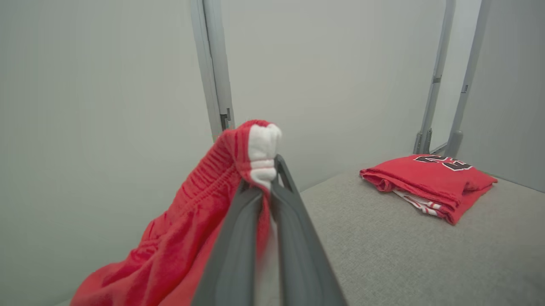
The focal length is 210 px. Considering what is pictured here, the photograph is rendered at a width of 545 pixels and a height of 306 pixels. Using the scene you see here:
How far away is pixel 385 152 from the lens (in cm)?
100.2

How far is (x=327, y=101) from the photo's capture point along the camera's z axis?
714mm

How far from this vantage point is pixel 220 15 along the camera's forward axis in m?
0.466

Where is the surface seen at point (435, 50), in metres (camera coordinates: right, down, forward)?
(0.758, -0.460, 0.937)

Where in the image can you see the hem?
(262,149)

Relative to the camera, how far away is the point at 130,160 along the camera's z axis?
0.465m

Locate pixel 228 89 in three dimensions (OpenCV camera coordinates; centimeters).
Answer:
(-11.4, -15.2, 53.3)

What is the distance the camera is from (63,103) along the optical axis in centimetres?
37.5

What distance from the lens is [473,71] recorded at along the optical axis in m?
0.872

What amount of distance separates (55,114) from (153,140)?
17.8 cm

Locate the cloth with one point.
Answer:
(191,221)

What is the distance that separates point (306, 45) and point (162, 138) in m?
0.467

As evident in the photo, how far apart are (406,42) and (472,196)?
713mm

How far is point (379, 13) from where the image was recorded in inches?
27.39

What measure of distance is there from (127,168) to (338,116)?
0.664 meters

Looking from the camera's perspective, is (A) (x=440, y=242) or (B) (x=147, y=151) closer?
(A) (x=440, y=242)

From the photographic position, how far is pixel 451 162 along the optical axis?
1.417 ft

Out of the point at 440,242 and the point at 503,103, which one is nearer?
the point at 440,242

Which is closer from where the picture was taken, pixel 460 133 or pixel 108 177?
pixel 108 177
